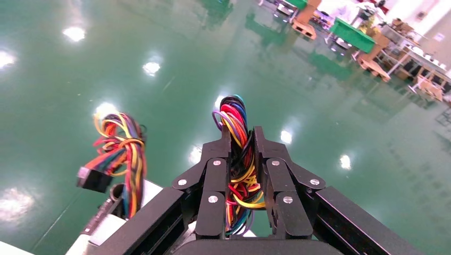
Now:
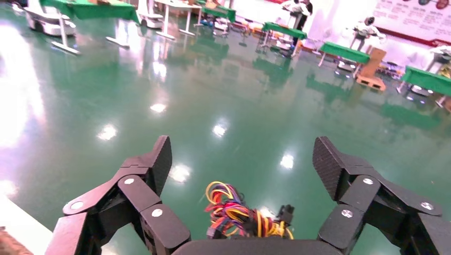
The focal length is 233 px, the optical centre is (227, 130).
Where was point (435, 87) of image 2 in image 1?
[354, 42]
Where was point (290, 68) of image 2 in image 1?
[230, 3]
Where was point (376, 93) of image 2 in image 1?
[307, 41]
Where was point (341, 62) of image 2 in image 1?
[280, 5]
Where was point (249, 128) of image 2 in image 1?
[182, 66]
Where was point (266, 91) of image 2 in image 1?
[203, 27]
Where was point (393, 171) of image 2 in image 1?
[311, 115]
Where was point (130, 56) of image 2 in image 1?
out of view
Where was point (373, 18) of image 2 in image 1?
out of view
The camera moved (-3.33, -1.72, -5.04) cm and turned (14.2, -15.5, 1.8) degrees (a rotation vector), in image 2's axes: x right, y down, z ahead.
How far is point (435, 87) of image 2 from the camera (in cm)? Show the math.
In image 1: (354, 42)
Lens distortion: small
Corrected for the turn = (354, 42) rotated by (-14.2, 15.5, -1.8) degrees = (436, 87)
Disparity in x = 436 - 435 = 1 px, too small to triangulate
Estimated depth: about 415.6 cm
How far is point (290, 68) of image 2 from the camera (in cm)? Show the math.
In image 1: (230, 3)
Lens distortion: small
Corrected for the turn = (230, 3) rotated by (-14.2, 15.5, -1.8) degrees = (289, 66)
Disparity in y = 66 - 68 = -2 px, too small to triangulate
Estimated depth: about 415.6 cm
